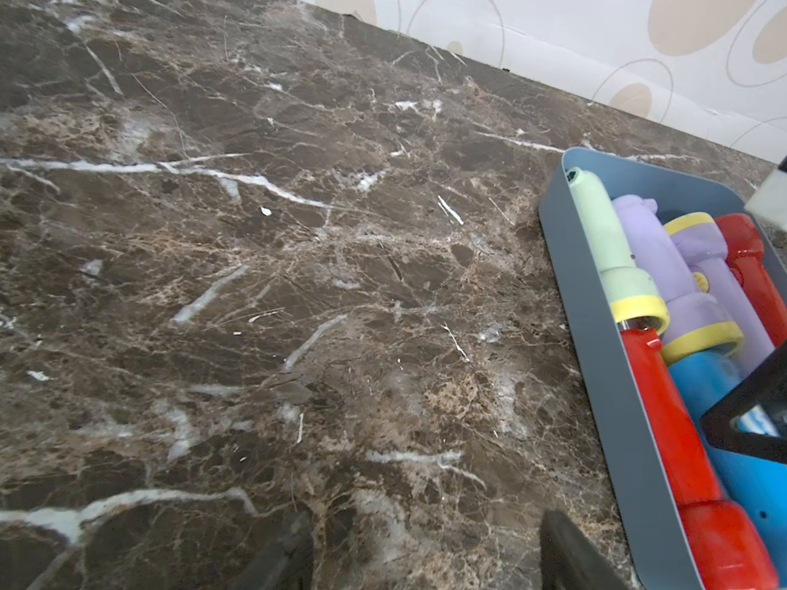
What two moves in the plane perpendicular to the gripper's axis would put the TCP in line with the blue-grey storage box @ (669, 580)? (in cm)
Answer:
right: 10.8 cm; down: 8.0 cm
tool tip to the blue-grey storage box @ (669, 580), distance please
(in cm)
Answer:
~13.8 cm
